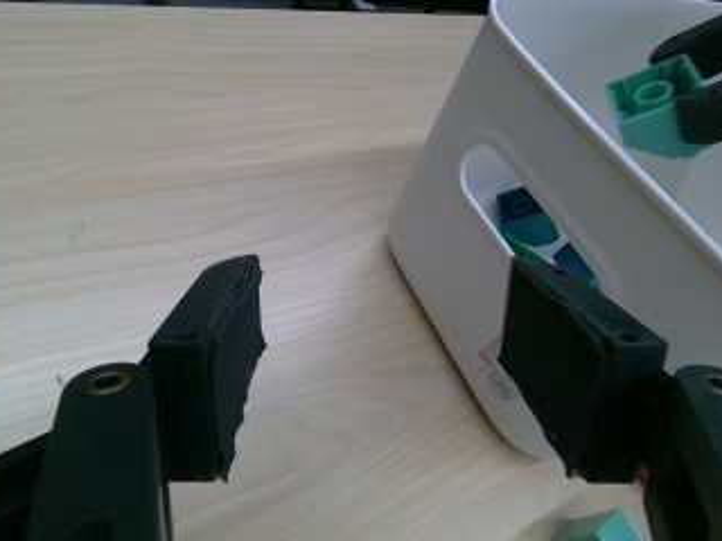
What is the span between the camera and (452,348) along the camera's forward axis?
10.14 inches

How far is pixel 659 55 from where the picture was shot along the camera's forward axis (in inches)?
8.64

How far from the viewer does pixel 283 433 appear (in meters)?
0.221

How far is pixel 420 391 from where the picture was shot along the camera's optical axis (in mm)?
255

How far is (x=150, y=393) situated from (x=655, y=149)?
0.733 feet

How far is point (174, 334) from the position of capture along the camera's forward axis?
2.94 inches

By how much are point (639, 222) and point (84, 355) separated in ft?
0.737

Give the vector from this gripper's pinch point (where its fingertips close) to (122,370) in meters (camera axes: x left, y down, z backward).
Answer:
(0.041, 0.008, 0.042)

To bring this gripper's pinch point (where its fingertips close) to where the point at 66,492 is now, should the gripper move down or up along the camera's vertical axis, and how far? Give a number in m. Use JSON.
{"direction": "down", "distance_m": 0.016}

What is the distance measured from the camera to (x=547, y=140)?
6.97 inches

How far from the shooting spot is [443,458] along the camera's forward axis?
0.237 meters

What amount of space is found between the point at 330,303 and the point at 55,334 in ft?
0.438

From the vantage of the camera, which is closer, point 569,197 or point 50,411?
point 569,197

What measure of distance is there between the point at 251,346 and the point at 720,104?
199mm

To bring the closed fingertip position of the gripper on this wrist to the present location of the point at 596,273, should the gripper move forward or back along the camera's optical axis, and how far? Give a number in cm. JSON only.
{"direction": "forward", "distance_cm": 6.0}

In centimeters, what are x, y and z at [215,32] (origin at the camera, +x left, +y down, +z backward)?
(11.6, -19.0, -38.4)

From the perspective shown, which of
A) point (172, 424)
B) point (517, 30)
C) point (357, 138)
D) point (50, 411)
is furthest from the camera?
point (357, 138)

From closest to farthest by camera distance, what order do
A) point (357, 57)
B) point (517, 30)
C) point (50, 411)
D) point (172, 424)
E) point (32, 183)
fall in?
point (172, 424) < point (50, 411) < point (517, 30) < point (32, 183) < point (357, 57)

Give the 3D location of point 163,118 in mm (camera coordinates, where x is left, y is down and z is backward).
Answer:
(129, -99, -313)

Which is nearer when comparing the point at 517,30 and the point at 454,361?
the point at 517,30

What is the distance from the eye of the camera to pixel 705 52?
0.704 ft

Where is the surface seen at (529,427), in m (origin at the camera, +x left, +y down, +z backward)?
(-0.076, 0.072, -0.226)

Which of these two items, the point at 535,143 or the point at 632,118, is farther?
the point at 632,118

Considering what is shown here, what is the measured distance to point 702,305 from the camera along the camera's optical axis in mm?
146

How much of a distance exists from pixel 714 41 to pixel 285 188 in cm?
22.5

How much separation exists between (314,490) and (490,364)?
0.098 meters

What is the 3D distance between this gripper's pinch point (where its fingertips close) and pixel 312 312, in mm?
153
